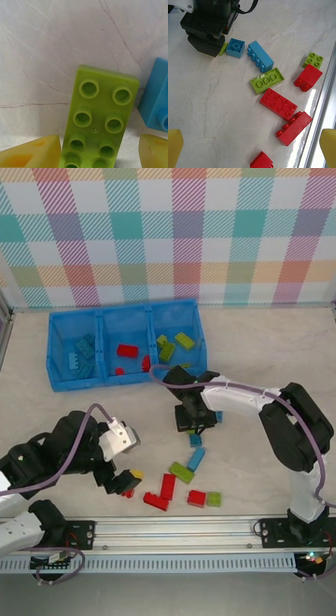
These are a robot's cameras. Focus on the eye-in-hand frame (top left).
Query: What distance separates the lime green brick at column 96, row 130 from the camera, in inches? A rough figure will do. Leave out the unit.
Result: 3
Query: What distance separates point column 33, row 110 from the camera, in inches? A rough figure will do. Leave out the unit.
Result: 4
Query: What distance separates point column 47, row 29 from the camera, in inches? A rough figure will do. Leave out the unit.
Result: 3
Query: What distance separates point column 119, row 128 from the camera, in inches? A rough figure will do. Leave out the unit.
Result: 3
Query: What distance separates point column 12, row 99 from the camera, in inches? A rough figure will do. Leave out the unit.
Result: 4
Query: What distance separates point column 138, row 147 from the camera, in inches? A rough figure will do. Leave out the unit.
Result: 4
